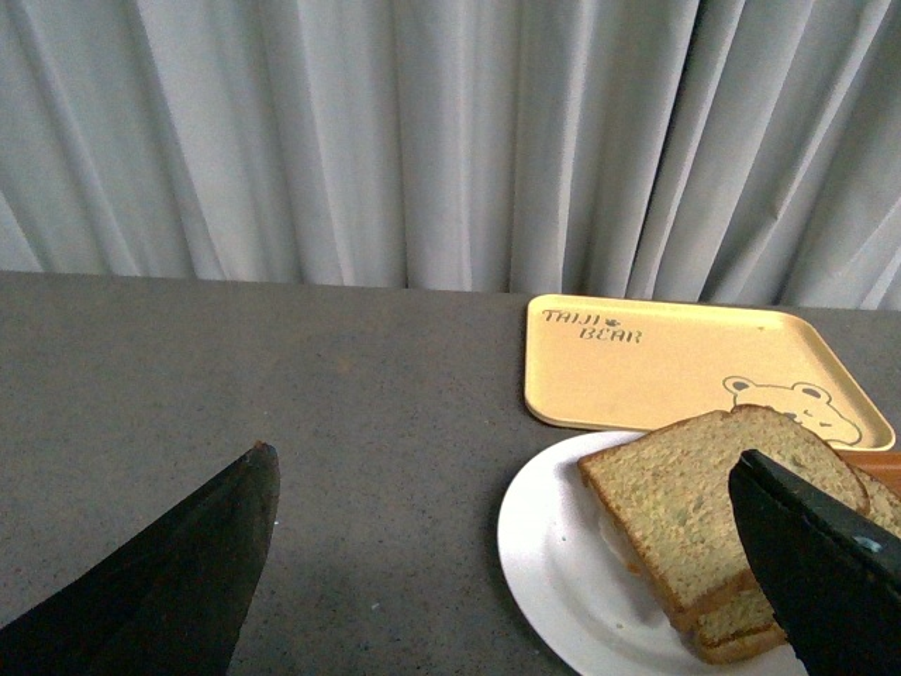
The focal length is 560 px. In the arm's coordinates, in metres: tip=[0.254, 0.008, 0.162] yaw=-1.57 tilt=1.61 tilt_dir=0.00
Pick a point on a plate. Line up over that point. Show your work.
Plate: pixel (563, 565)
Where the gripper would land: below the image
Offset right in the image ~ 0.072 m
Offset up in the image ~ 0.172 m
Image right, in the arm's axes = (cos(yaw), sin(yaw)) = (cos(-1.57), sin(-1.57)) = (0.001, -1.000)
Image up, in the arm's axes = (-sin(yaw), cos(yaw)) = (1.000, 0.001)
Move = offset right * image right + offset up * image up = 0.072 * (0.001, -1.000) + 0.172 * (1.000, 0.001) = (0.172, -0.072) m
New position = tip + move = (0.254, 0.008) + (0.172, -0.072) = (0.426, -0.064) m
Length of the move = sqrt(0.172**2 + (-0.072)**2) = 0.186 m
Lined up before the move (within 0.02 m)? 0.186 >= 0.02, so no
